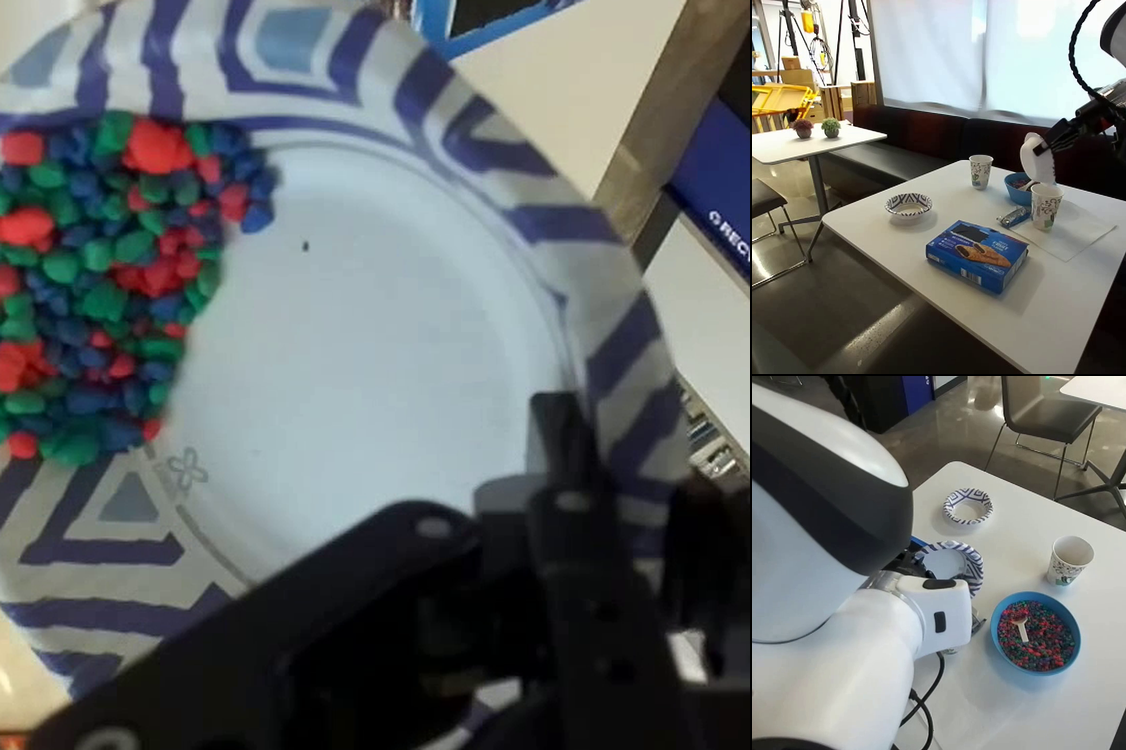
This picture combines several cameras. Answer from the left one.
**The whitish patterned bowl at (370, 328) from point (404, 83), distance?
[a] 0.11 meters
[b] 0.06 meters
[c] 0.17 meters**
b

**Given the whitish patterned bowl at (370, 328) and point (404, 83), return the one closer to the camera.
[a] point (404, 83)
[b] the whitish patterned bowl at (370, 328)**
a

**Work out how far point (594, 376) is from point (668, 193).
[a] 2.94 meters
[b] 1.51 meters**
a

